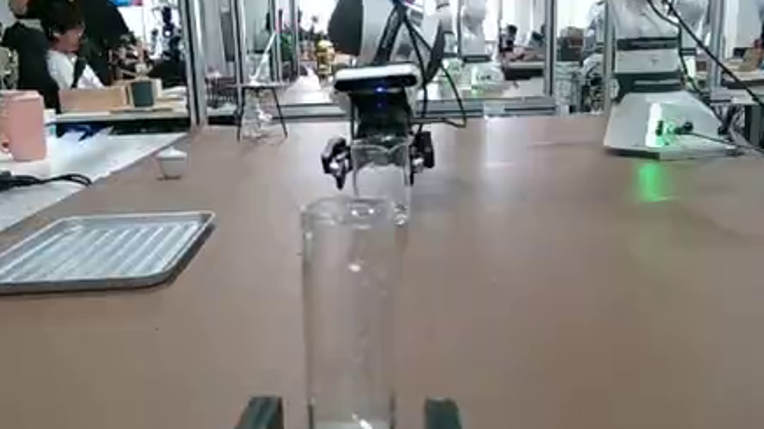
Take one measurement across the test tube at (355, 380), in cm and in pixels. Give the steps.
Physical span ≈ 1.8 cm
Endpoints: (308, 382), (394, 380)
Span in the image = √((394 - 308)² + (382 - 380)²) = 86 px
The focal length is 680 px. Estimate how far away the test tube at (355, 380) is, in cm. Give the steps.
Distance = focal length · physical span / span in the image = 680 · 1.8 / 86 = 14.2 cm
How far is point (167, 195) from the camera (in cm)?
102.4
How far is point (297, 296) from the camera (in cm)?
58.8
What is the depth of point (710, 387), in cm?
41.3
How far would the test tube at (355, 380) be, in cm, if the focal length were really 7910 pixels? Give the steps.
Distance = focal length · physical span / span in the image = 7910 · 1.8 / 86 = 165.6 cm
